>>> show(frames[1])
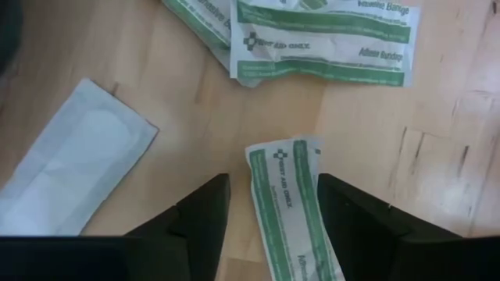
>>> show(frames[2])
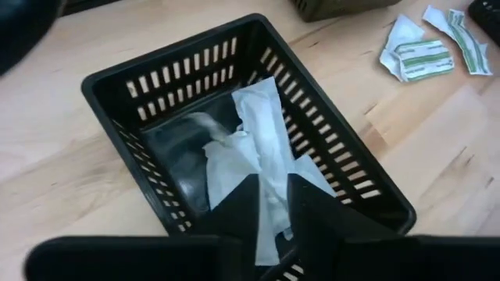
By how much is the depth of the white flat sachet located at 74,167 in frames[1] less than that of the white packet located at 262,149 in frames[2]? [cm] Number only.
7
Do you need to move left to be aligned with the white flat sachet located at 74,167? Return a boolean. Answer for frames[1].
true
